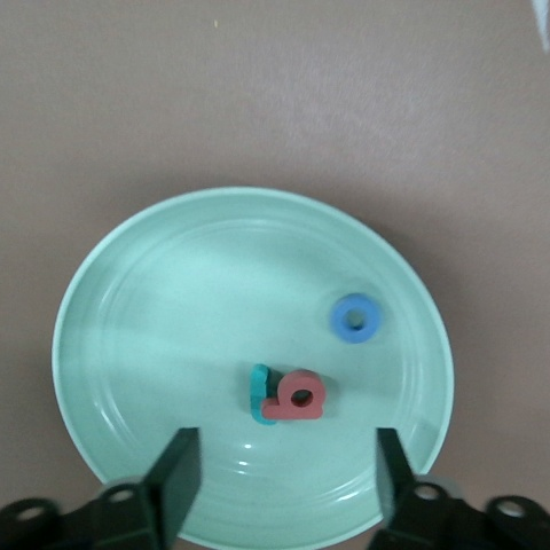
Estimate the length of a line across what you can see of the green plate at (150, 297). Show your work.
True size ~ 19.4 cm
Opposite edges: (52, 368), (453, 368)
Size in pixels = 453 - 52 = 401 px
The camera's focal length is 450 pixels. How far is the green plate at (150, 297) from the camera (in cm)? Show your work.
Depth = focal length * true size / size in pixels = 450 * 19.4 / 401 = 21.8 cm
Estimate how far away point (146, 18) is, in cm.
20.0
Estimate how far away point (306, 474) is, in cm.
24.8
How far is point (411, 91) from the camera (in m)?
0.203
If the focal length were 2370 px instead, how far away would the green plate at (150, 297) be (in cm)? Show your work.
Depth = focal length * true size / size in pixels = 2370 * 19.4 / 401 = 114.7 cm
